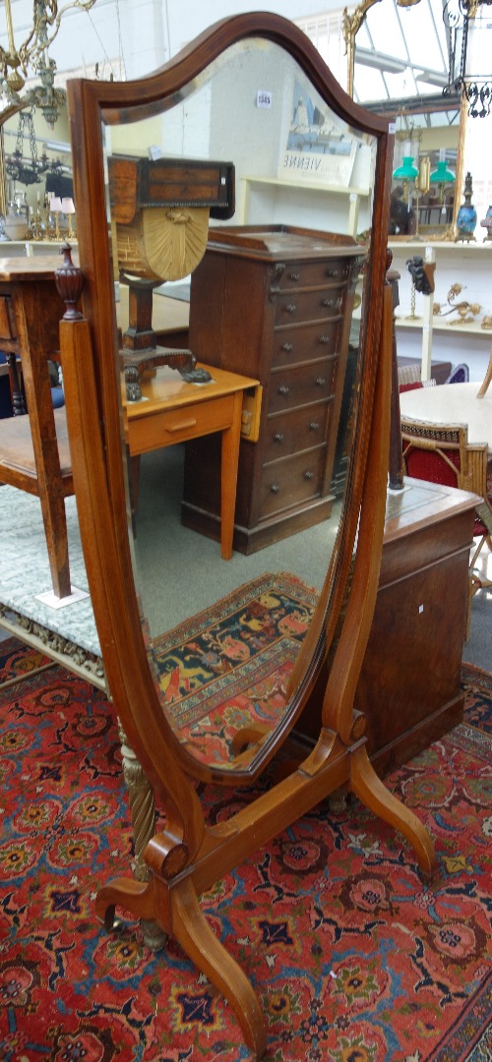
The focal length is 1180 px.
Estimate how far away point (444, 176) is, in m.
4.857
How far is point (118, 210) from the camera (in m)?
1.499
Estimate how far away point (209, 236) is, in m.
1.658
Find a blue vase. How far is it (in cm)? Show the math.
Location: (466, 213)
Edges: (464, 239), (468, 173)
Size in the image = sqrt((468 - 464)^2 + (239 - 173)^2) = 66 px
Real size: about 26.8 cm
Distance = focal length * real size / size in the image = 1180 * 26.8 / 66 = 479.2 cm
